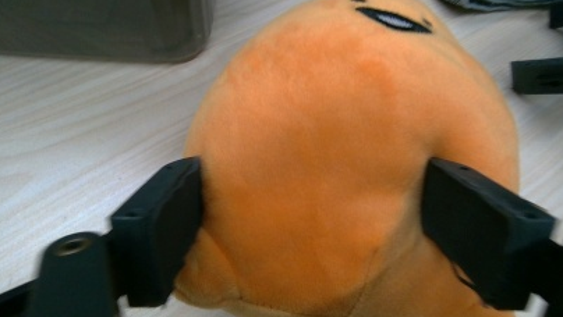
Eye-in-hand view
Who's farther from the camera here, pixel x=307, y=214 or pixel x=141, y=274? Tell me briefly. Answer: Pixel x=307, y=214, by depth.
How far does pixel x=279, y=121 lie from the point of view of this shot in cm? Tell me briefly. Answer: 8.5 cm.
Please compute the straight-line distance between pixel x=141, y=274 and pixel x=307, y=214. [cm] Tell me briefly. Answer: Around 4.4 cm, point to point.
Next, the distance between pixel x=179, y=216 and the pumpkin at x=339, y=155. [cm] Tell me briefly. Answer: That's roughly 4.5 cm.
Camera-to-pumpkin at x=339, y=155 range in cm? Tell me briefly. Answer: Around 8.4 cm.
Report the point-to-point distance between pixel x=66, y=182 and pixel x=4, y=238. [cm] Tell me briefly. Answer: It comes to 3.7 cm.
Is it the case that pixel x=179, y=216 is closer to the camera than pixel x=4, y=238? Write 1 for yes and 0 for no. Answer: 1
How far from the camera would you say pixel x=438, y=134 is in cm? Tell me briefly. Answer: 8.7 cm or so.
